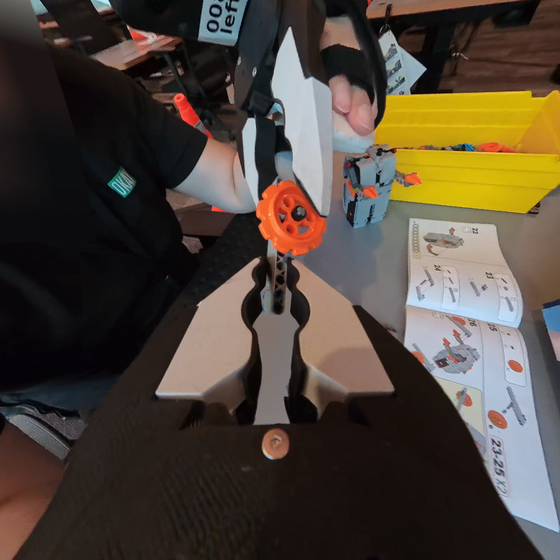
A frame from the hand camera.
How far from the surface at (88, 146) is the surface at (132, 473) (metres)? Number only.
0.381

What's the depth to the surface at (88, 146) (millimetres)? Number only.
291

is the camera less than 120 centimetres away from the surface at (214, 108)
No.

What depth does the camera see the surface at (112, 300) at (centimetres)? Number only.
32.2

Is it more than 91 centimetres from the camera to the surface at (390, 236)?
No.

